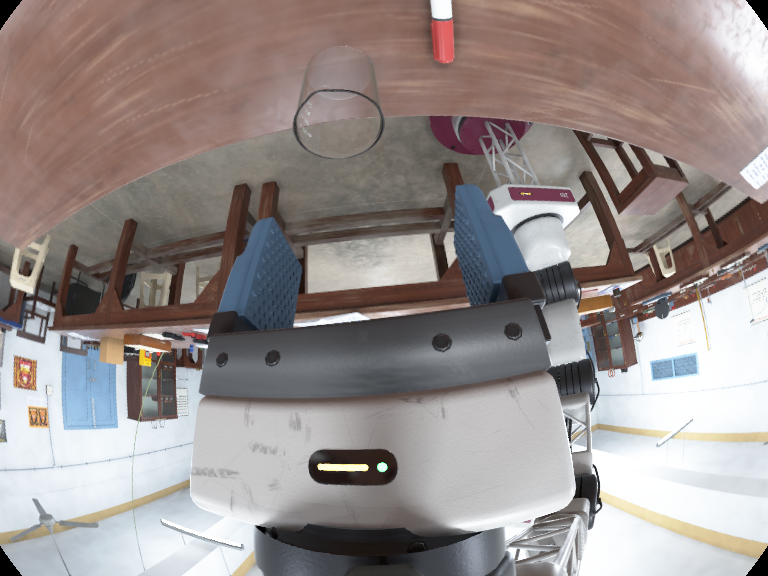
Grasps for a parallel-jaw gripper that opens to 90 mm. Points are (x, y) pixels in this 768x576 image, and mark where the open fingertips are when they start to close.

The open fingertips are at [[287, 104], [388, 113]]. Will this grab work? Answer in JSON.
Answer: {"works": true}

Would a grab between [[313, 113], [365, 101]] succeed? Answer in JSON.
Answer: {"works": false, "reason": "too_narrow"}

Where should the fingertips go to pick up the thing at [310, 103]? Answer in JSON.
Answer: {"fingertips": [[285, 109], [392, 108]]}

